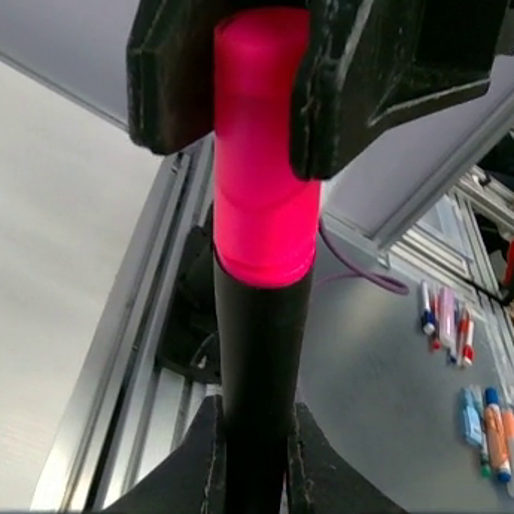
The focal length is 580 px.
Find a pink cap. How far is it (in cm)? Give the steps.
Position in the image: (265, 207)
Edges: (267, 9), (267, 286)
Size in the image = 286 - 9 = 277 px
Real size ≈ 3.9 cm
Depth = focal length × real size / size in the image = 580 × 3.9 / 277 = 8.2 cm
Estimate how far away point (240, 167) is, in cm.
8.1
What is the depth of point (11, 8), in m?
0.681
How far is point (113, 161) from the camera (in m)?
0.637
